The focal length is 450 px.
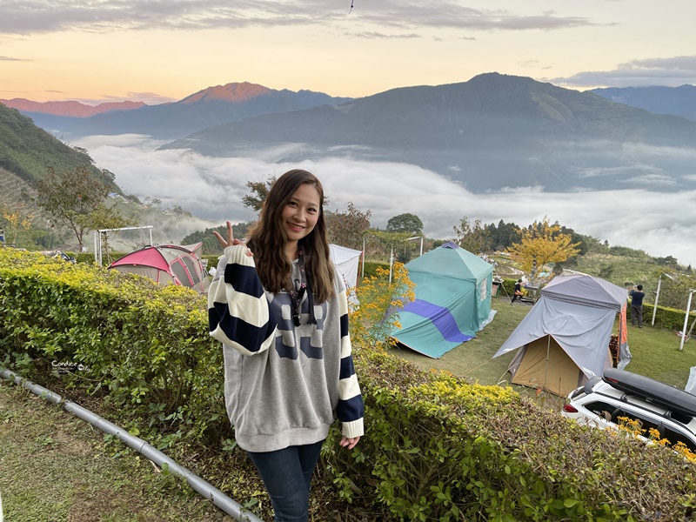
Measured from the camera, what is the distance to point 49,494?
215cm

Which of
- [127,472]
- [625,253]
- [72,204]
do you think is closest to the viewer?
[127,472]

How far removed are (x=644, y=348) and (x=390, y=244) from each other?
26.4 feet

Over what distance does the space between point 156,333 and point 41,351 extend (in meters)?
1.41

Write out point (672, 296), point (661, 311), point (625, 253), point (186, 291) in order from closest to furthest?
point (186, 291) < point (661, 311) < point (672, 296) < point (625, 253)

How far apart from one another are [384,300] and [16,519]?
17.2 ft

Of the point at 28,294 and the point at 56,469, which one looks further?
the point at 28,294

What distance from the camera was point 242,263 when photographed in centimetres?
121

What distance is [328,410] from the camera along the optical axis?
1439 mm

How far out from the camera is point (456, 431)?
1.63 meters

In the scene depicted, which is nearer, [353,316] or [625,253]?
[353,316]

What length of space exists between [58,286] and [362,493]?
2489 mm

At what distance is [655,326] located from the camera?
1307 cm

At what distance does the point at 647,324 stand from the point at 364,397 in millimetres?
14457

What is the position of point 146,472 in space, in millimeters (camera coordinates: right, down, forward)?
(-1045, 1099, 2334)

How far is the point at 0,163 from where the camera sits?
142ft

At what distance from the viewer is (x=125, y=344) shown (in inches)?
111

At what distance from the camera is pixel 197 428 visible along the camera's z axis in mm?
2520

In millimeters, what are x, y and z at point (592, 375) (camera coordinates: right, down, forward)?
(4006, 1878, 7387)

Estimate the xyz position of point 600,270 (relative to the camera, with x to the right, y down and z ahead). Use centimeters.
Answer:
(2066, 75, 3678)

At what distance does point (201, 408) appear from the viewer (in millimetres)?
2518

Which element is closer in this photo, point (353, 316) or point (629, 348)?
point (353, 316)

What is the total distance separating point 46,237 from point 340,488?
3924 centimetres
